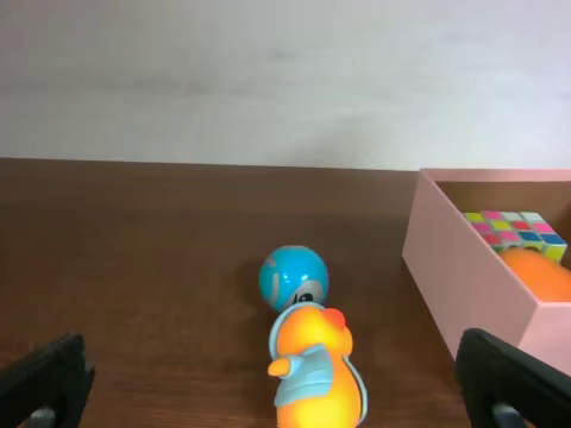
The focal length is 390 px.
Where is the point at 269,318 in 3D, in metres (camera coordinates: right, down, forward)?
(-0.014, 0.092, 0.341)

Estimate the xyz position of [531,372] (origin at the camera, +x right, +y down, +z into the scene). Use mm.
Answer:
(45, 29, 71)

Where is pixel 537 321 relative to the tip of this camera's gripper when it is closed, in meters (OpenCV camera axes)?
(0.144, 0.026, 0.122)

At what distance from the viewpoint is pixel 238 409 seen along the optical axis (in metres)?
0.26

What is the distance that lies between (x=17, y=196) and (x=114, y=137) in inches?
6.71

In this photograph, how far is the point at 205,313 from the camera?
1.128ft

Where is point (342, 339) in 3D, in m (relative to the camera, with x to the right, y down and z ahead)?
(0.039, 0.087, 0.268)

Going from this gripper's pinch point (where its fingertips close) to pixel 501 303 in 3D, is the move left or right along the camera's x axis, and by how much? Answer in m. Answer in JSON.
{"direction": "right", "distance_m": 0.139}

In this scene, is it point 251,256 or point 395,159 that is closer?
point 251,256

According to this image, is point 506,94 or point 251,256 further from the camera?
point 506,94

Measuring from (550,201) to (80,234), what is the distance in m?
0.51

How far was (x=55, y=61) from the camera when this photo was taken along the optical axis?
22.54 inches

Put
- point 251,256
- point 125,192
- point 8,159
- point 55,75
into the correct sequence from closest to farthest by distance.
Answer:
point 251,256
point 125,192
point 55,75
point 8,159

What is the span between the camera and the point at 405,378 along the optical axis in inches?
11.43

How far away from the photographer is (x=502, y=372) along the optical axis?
0.256 feet

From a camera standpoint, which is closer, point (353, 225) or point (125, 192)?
point (353, 225)

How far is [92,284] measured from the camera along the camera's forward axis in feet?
1.23

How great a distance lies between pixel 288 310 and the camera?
0.939 feet

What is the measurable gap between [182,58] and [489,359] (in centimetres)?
57.9

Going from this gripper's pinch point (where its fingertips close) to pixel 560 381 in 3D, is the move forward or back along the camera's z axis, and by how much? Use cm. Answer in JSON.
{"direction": "back", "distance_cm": 2.8}

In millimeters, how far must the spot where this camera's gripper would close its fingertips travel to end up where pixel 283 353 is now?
182

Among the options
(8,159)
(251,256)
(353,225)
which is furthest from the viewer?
(8,159)

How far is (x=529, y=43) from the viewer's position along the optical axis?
53.0 centimetres

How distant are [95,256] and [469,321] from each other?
0.36m

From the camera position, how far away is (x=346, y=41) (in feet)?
1.77

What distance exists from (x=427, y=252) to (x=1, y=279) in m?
0.42

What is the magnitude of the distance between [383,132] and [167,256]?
378 mm
